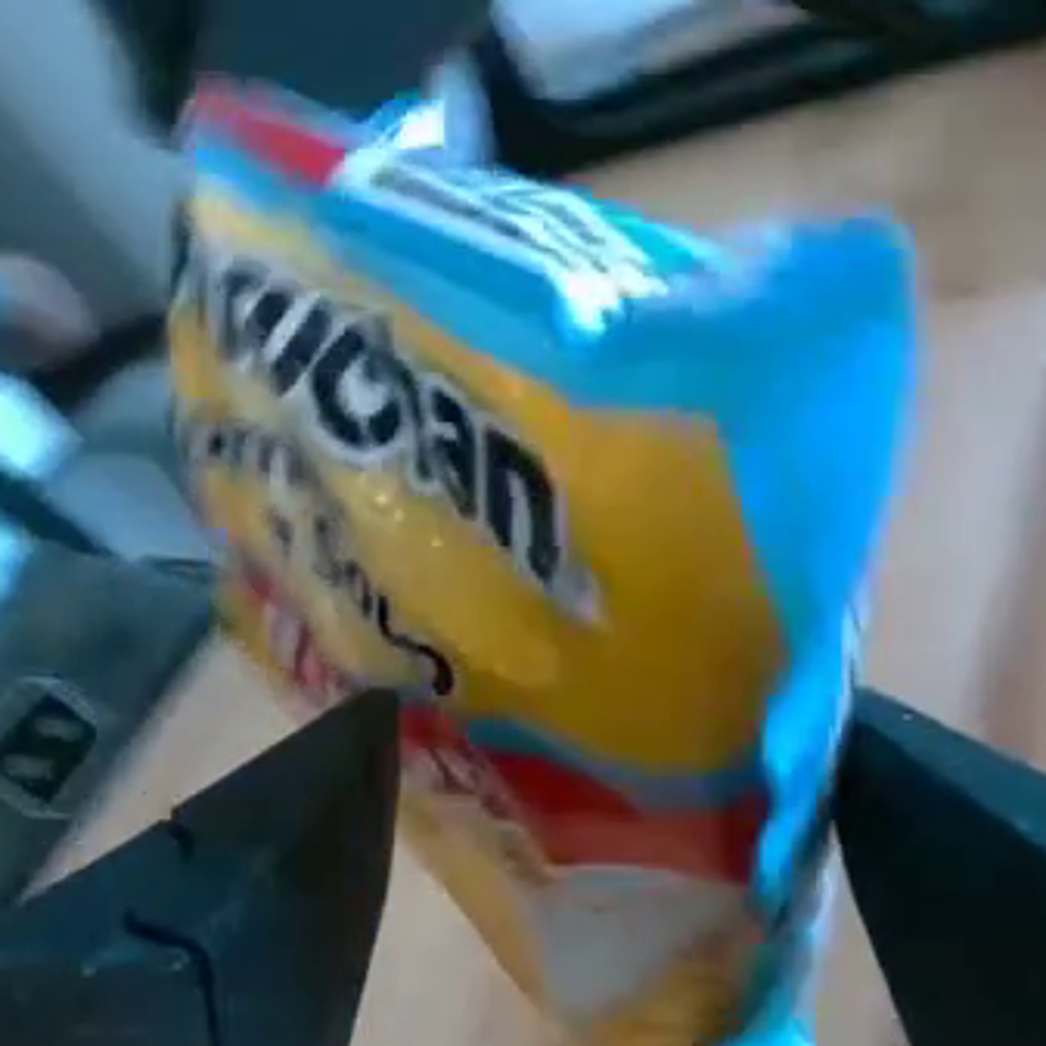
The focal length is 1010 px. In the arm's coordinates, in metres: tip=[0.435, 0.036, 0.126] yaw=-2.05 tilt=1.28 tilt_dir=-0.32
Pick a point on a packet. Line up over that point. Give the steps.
Packet: at (557, 529)
Spot straight below the gripper: (607, 731)
Error right in the image ≈ 0.009 m (measured parallel to the ground, though from here the point appears left of the landing spot)
Error up in the image ≈ -0.009 m (measured parallel to the ground, though from here the point appears above the landing spot)
Image right, in the arm's axes = (cos(yaw), sin(yaw)) = (cos(-2.05), sin(-2.05)) = (-0.461, -0.887)
Image up, in the arm's axes = (-sin(yaw), cos(yaw)) = (0.887, -0.461)
Move = error right × image right + error up × image up = 0.009 × (-0.461, -0.887) + (-0.009) × (0.887, -0.461) = (-0.012, -0.004) m
New position = tip + move = (0.435, 0.036) + (-0.012, -0.004) = (0.423, 0.032) m
Distance to move = √((-0.012)² + (-0.004)²) = 0.013 m
Lined up already (within 0.02 m)? 0.013 < 0.02, so yes
